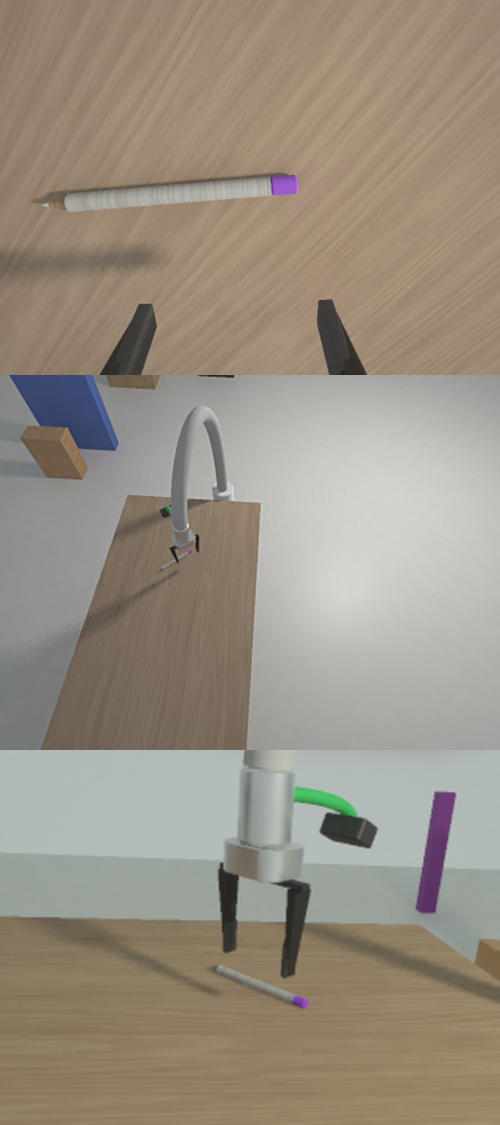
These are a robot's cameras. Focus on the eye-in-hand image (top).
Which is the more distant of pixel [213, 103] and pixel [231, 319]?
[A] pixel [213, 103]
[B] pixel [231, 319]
[B] pixel [231, 319]

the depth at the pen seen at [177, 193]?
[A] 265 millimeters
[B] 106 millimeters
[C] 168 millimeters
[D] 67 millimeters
[C] 168 millimeters

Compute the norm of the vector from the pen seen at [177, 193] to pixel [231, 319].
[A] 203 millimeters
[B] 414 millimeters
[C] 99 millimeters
[C] 99 millimeters

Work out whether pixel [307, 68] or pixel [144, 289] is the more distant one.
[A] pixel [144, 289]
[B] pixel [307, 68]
[A] pixel [144, 289]

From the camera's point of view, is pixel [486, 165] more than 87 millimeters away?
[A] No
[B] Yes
[B] Yes

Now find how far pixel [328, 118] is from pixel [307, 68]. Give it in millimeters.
27 millimeters

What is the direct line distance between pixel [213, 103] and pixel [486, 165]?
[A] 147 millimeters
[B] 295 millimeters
[A] 147 millimeters

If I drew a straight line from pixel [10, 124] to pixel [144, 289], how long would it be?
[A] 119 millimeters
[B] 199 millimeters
[A] 119 millimeters

